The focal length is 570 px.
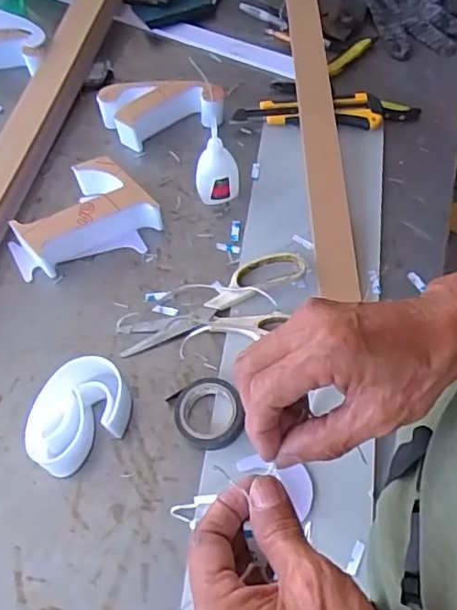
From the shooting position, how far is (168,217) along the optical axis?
0.599 meters

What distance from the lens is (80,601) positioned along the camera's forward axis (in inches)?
17.50

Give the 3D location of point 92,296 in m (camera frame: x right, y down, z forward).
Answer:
(-0.134, -0.009, 0.562)

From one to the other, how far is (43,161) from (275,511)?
484mm

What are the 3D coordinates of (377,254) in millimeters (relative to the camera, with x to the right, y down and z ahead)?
(149, -51, 569)

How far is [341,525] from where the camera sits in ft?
1.507

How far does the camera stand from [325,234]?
1.911 ft

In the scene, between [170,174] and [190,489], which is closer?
[190,489]

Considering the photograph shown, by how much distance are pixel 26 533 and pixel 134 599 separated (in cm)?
10.1

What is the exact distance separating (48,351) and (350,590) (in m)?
0.364

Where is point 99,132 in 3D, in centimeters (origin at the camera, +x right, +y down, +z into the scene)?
(-15.0, -20.1, 65.5)

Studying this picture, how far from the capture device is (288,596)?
10.33 inches

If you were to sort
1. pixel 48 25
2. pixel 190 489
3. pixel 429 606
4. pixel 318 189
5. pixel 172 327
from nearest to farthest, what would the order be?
pixel 429 606, pixel 190 489, pixel 172 327, pixel 318 189, pixel 48 25

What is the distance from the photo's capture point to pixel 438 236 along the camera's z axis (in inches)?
23.14

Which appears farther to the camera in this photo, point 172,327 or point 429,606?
point 172,327

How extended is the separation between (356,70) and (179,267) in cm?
33.9

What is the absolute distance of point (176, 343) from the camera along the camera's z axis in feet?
1.742

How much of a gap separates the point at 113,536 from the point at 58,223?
0.919 feet

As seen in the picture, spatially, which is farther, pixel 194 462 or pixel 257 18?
pixel 257 18

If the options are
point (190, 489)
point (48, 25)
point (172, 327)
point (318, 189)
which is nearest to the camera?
point (190, 489)

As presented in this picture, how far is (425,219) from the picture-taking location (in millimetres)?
599

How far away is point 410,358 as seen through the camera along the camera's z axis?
286 millimetres

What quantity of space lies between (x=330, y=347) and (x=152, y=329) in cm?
29.0
